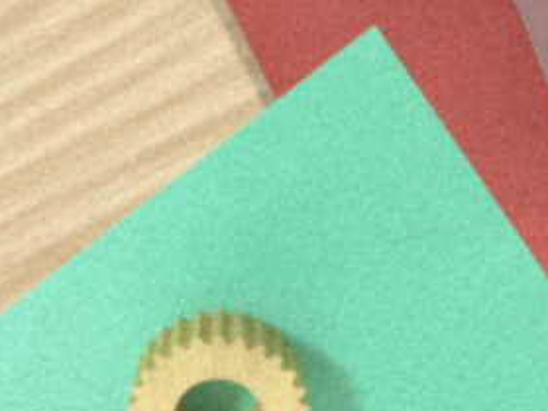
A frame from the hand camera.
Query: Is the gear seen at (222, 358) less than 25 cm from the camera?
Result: Yep.
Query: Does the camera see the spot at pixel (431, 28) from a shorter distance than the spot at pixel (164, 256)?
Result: Nope.
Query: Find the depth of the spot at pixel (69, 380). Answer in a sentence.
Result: The spot at pixel (69, 380) lies at roughly 14.0 cm from the camera.
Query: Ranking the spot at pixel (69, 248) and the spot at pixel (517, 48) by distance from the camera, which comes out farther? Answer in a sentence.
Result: Between the spot at pixel (69, 248) and the spot at pixel (517, 48), the greater distance from the camera belongs to the spot at pixel (517, 48).
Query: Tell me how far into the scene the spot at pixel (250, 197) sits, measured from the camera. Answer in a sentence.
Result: From the viewpoint of this photo, the spot at pixel (250, 197) is 13.3 cm away.
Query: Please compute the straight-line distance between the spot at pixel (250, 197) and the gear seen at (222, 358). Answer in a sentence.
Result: The segment joining the spot at pixel (250, 197) and the gear seen at (222, 358) has a length of 2.8 cm.
